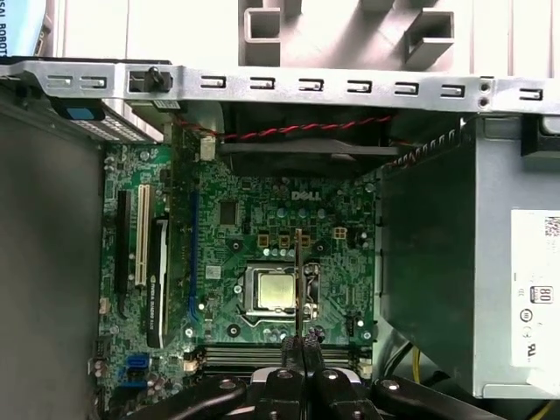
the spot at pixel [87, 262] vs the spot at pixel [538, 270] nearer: the spot at pixel [538, 270]
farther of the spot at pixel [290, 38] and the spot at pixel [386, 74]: the spot at pixel [290, 38]
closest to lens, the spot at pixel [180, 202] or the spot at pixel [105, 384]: the spot at pixel [180, 202]
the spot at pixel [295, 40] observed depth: 325 mm
